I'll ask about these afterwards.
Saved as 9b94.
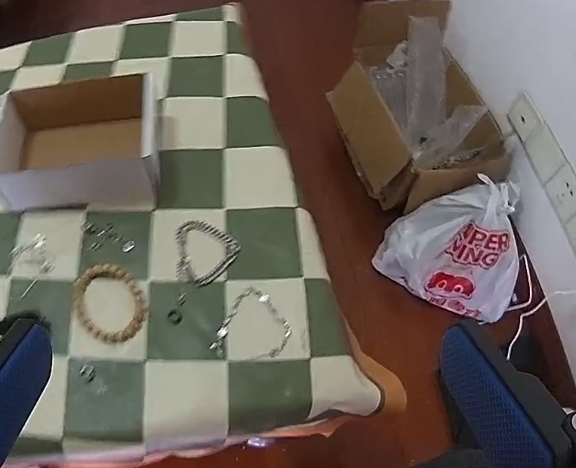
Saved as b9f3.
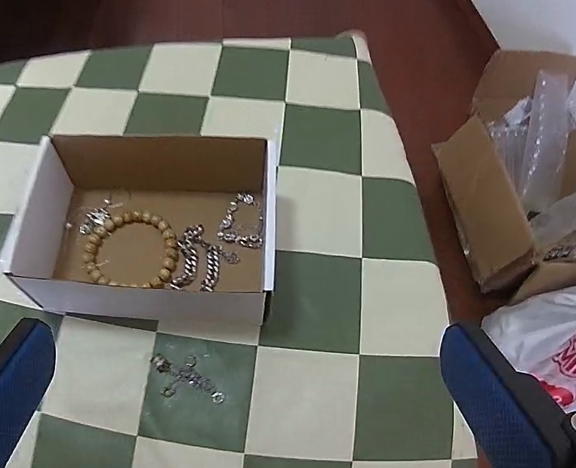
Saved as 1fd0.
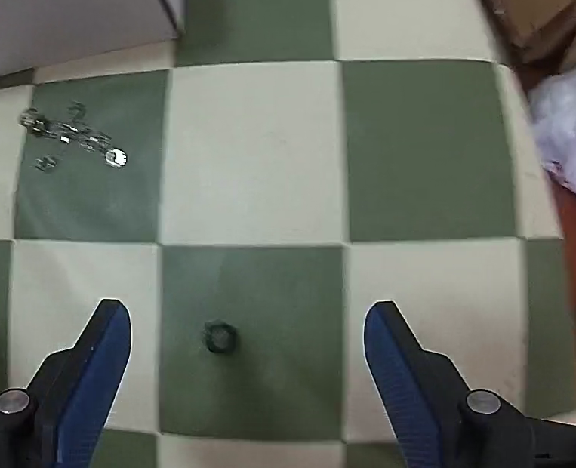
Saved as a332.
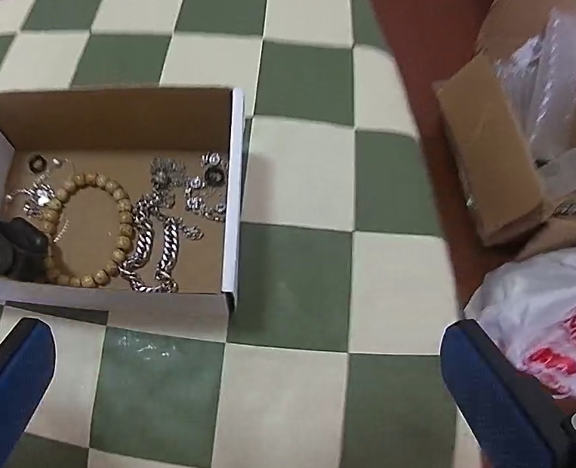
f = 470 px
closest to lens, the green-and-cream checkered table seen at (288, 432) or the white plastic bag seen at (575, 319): The green-and-cream checkered table
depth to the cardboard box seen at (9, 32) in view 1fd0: 168 mm
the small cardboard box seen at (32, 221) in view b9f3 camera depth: 303 mm
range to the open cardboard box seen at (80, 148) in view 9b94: 505 mm
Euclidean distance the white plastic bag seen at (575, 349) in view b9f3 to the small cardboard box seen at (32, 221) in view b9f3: 731 mm
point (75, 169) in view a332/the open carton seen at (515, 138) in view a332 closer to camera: Point (75, 169) in view a332
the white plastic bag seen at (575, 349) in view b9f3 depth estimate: 611 mm
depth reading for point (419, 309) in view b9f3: 359 mm
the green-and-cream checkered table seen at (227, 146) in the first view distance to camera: 526 mm
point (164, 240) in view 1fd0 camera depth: 188 mm
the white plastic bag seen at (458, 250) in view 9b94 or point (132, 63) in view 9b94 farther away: The white plastic bag seen at (458, 250) in view 9b94
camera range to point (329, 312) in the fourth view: 291 mm
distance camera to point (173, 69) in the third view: 198 mm
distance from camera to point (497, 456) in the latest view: 84 mm
